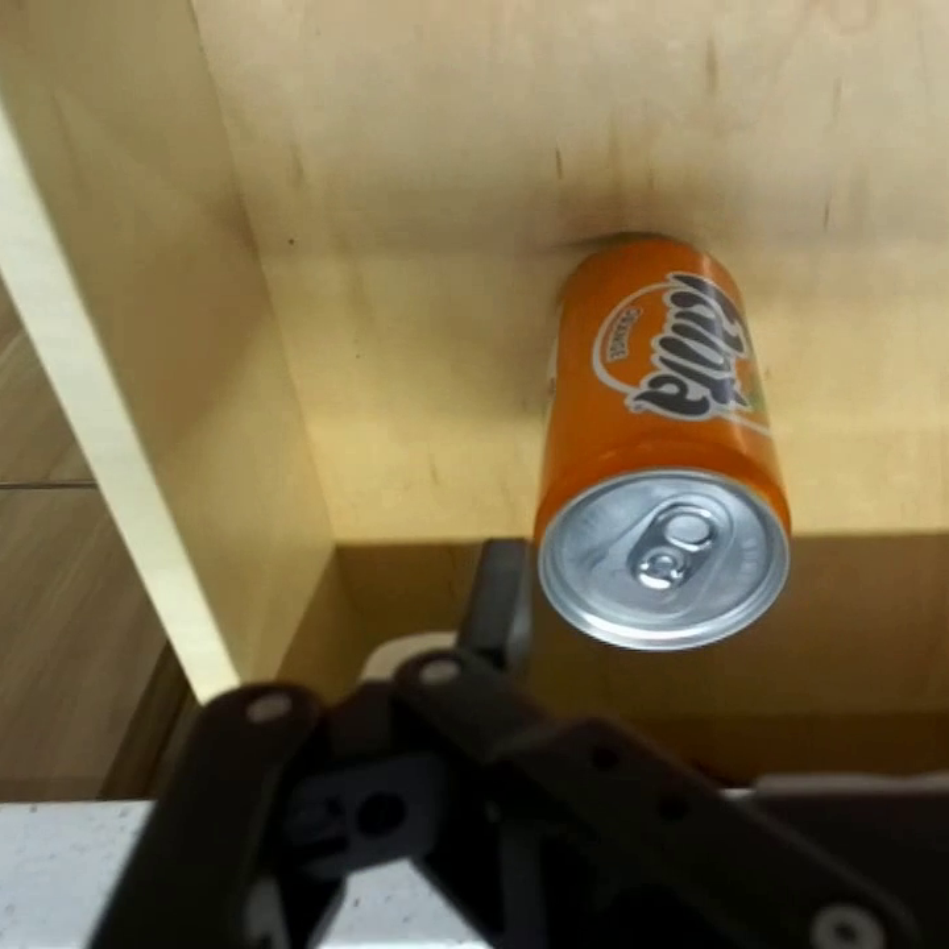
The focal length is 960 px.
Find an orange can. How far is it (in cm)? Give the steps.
Location: (664, 429)
Edge pixels: (547, 437), (775, 453)
Span in pixels = sqrt((775 - 547)^2 + (453 - 437)^2) = 229 px
Actual span: about 5.1 cm
Distance from the camera = focal length * actual span / span in pixels = 960 * 5.1 / 229 = 21.4 cm
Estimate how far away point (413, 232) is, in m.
0.269
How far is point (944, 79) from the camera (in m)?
0.243
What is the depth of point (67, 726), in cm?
29.5
